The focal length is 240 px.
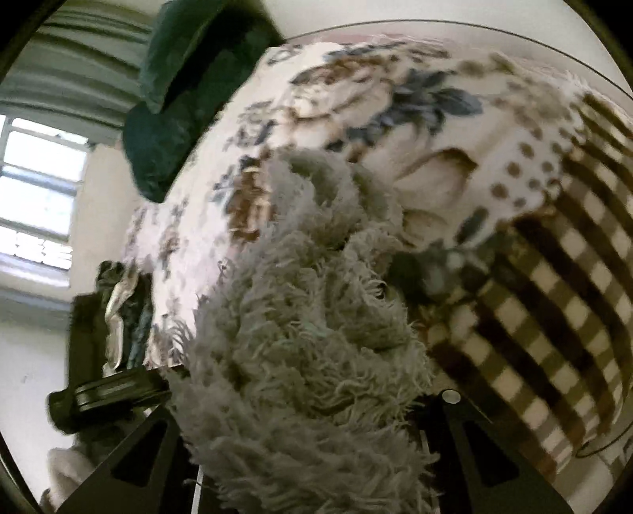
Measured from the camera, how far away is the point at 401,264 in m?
0.153

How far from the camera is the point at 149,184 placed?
63.9 centimetres

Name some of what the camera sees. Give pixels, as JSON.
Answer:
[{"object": "dark green pillow", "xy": [160, 65]}, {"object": "window", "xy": [36, 198]}, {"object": "pants", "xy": [301, 356]}]

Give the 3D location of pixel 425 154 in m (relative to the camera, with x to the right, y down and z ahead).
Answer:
(0.083, -0.086, 0.155)

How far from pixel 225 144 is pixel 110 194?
4.673 ft

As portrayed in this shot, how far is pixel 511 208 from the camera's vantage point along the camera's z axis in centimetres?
11.2

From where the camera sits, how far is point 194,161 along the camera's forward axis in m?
0.517

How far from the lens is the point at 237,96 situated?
1.518ft

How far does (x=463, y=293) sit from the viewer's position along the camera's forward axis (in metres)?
0.125

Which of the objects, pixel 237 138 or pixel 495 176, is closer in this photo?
pixel 495 176

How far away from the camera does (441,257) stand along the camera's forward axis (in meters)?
0.138

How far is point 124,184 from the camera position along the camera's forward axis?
118.9cm

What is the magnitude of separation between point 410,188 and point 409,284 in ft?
0.225

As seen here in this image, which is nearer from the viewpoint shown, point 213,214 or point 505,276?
point 505,276

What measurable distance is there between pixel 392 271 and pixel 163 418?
0.148 m

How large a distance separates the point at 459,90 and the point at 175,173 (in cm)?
73.9

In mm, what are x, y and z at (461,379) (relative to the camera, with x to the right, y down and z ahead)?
(85, 63, 113)

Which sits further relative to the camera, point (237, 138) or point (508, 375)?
point (237, 138)
